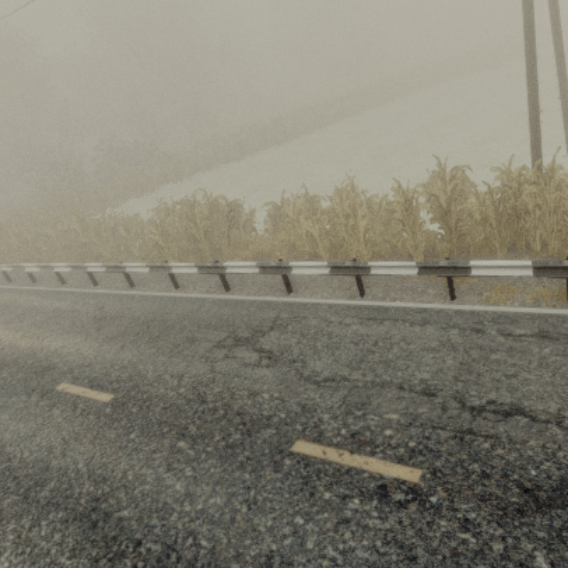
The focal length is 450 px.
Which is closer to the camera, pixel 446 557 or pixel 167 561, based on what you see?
pixel 446 557

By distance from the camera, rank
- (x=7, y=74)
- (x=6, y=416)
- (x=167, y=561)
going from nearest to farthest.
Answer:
(x=167, y=561)
(x=6, y=416)
(x=7, y=74)

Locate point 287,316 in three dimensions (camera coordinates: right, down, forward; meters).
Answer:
(0.13, 0.67, 9.31)

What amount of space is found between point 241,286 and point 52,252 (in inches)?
527

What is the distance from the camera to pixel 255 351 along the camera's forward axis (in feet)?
27.6

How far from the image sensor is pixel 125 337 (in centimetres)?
1078

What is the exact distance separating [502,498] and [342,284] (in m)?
6.38

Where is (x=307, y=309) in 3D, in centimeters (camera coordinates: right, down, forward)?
(53, 53, 934)

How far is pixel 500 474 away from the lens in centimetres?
453

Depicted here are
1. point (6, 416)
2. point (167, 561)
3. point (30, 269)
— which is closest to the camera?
point (167, 561)

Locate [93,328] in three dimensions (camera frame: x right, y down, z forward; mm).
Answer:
(-4627, 1083, 11924)

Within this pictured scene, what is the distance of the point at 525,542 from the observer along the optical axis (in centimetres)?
389

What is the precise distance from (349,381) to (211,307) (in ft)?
16.5

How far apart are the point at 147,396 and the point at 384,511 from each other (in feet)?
16.1

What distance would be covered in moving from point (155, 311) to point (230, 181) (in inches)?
768

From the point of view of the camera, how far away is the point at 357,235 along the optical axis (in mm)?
9967

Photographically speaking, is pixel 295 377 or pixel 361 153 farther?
pixel 361 153

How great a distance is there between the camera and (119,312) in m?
12.4

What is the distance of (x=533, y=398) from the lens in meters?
5.25

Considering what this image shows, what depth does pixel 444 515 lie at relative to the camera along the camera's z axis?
4.40 m
